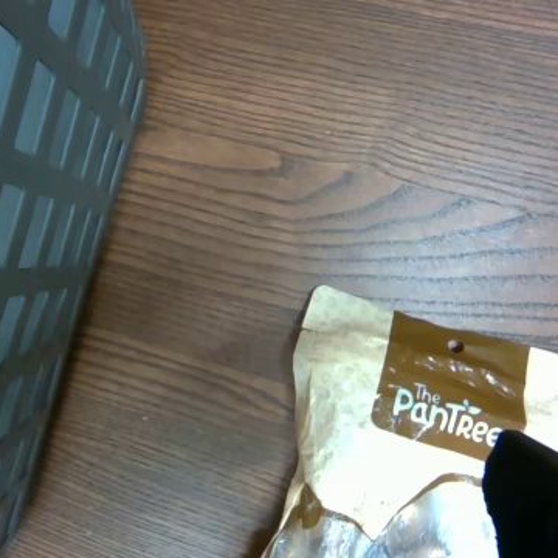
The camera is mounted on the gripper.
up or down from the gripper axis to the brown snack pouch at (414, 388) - down
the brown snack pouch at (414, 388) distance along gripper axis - 5.0 in
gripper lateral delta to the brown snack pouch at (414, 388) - right: 3.8 in
